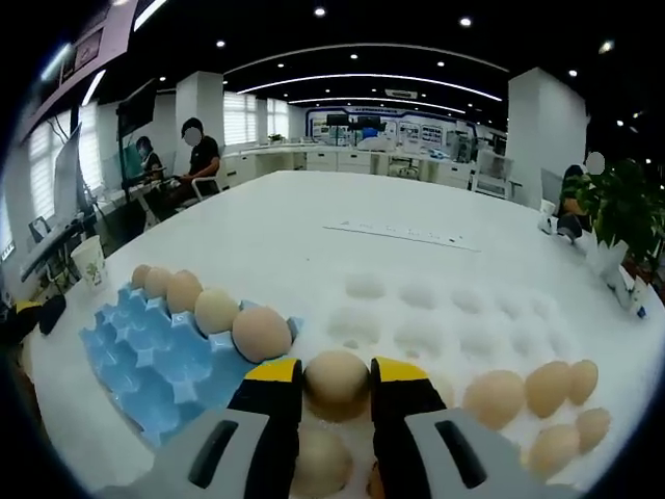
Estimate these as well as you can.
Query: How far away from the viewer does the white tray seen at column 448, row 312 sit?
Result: 17.1 cm
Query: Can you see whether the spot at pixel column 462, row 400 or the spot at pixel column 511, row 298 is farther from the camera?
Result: the spot at pixel column 511, row 298
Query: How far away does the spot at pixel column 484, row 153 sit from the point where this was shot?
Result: 215.0 cm
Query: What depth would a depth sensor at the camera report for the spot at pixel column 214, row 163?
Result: 165.8 cm
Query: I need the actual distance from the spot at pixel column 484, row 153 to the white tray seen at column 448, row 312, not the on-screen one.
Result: 305.6 cm
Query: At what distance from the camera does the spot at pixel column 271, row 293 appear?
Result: 23.9 cm
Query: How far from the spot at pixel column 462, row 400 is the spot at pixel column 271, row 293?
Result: 21.2 cm
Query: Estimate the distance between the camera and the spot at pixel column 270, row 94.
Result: 493.1 cm
